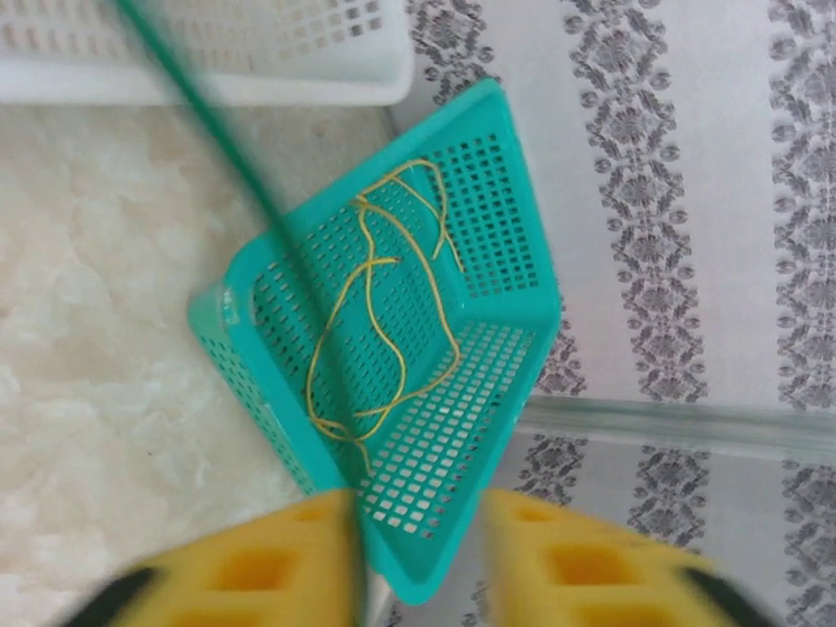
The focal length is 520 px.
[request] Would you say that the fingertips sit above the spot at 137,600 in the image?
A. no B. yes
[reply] B.
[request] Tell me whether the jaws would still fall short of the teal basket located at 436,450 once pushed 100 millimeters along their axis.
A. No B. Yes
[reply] B.
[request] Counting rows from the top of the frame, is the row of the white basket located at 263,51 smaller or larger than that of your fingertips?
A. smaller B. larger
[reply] A.
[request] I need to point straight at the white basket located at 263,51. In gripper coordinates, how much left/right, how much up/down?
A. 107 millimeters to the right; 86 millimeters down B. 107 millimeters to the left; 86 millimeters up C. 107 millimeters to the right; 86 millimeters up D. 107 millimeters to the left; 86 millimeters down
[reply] B.
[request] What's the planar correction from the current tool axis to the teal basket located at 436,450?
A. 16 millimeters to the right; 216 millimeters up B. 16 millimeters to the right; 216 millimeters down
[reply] B.
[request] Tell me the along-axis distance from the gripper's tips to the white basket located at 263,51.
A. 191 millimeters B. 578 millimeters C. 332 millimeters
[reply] C.
